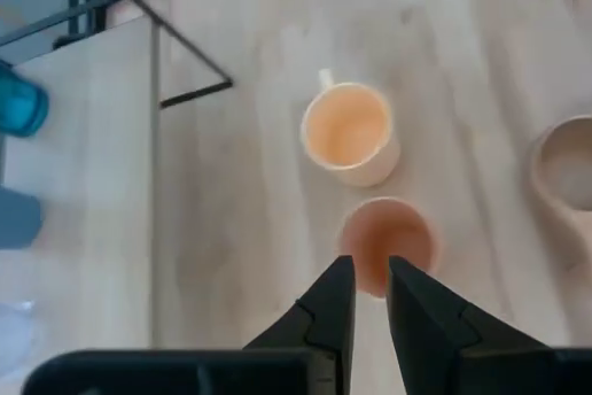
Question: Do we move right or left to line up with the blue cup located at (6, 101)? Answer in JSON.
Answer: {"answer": "left"}

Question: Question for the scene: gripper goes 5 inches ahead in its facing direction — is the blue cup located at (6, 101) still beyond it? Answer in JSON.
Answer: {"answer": true}

